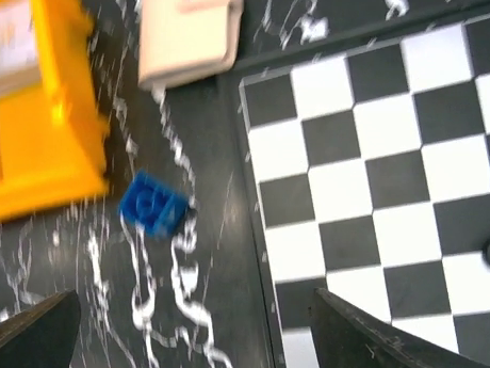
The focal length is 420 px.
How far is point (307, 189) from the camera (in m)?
0.283
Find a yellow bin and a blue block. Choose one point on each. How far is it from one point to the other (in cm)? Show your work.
Yellow bin: pixel (22, 153), depth ≈ 36.5 cm
Blue block: pixel (150, 204), depth ≈ 29.8 cm
Difference across the image ≈ 13.1 cm
Depth difference = 36.5 - 29.8 = 6.7 cm
Total distance = sqrt(difference across the image^2 + depth difference^2) = sqrt(13.1^2 + 6.7^2) = 14.7 cm
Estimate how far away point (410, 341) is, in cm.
9.6
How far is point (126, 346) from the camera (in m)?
0.342
